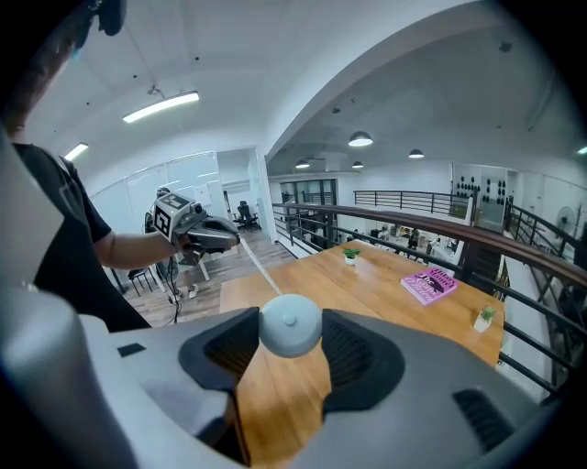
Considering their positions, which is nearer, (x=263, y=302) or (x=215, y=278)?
(x=263, y=302)

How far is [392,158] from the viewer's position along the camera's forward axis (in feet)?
15.219

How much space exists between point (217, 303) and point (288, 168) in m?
5.367

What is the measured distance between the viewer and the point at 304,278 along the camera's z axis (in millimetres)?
683

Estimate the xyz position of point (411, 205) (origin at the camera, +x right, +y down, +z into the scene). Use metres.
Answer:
(5.215, -1.548, 4.965)

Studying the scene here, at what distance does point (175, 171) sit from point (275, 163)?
3.773 meters

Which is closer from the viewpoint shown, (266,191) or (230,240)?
(230,240)

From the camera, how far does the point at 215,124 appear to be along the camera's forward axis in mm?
2165

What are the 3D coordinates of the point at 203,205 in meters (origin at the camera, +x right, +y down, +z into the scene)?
(-1.890, -0.730, 2.553)

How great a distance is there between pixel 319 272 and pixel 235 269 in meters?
2.163

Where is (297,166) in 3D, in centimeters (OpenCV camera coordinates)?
(14.5, -270.7, 468.2)

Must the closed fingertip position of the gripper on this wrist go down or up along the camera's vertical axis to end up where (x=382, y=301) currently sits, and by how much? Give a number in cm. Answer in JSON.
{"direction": "down", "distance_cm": 18.3}

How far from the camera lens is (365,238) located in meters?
1.081

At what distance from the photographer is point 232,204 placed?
5.141 m

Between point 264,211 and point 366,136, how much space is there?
8.995 ft

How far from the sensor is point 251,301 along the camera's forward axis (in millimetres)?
561

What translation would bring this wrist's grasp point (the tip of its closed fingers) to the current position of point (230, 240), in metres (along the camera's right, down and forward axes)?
(-0.116, -0.053, 0.150)

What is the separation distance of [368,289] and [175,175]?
11.486 ft

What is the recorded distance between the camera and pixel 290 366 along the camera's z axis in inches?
11.70

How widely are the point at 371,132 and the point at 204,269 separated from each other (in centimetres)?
650.1

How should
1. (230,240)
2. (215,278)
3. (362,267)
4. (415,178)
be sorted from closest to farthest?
(230,240), (362,267), (215,278), (415,178)

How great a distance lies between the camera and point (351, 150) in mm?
5680

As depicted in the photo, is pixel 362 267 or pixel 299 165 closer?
pixel 362 267

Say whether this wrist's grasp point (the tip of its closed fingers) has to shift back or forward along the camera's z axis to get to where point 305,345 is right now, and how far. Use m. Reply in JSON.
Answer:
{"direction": "back", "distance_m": 0.020}

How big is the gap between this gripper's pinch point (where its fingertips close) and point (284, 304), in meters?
0.006

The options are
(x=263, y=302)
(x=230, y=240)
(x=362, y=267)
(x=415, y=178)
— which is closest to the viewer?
(x=230, y=240)

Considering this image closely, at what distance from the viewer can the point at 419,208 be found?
4.655 meters
